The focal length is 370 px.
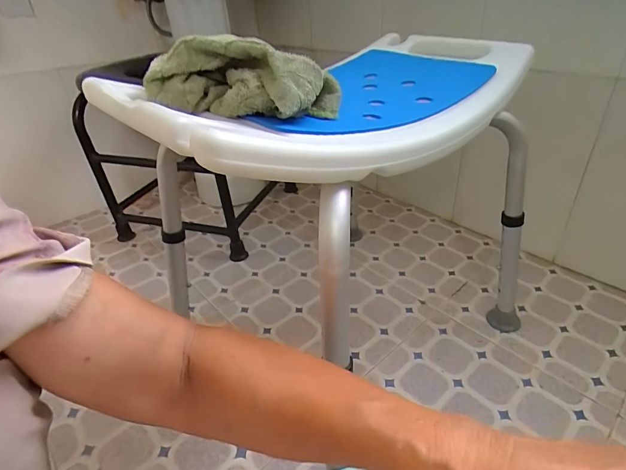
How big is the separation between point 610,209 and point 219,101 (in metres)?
0.770

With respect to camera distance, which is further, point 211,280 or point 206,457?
point 211,280

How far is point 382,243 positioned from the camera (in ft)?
2.986

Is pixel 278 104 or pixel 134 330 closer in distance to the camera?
pixel 134 330

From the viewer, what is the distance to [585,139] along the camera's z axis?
684 millimetres

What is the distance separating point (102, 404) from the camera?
0.242m

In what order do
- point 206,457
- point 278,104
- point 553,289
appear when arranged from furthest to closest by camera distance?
point 553,289 > point 206,457 > point 278,104

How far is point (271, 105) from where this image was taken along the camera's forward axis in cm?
30.5

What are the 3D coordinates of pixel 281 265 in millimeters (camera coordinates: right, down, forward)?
(-70, 69, 858)

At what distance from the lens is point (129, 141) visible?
2.696 feet

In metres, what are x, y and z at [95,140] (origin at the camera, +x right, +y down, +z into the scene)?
(-0.482, -0.210, 0.869)

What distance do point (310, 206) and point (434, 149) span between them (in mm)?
740

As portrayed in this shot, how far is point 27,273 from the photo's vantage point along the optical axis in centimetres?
18.2

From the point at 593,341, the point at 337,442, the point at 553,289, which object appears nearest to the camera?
the point at 337,442

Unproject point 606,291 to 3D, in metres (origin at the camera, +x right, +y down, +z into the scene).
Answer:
(0.584, 0.113, 0.710)

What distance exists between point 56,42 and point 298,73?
99.0cm

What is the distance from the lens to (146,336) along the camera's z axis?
0.793 feet

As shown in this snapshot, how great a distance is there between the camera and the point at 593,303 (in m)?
0.692

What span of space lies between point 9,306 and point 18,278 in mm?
19

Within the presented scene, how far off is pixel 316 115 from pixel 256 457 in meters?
0.451

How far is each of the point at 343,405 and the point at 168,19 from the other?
1131 millimetres

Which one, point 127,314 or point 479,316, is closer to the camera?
point 127,314

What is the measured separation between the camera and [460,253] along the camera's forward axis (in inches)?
33.70
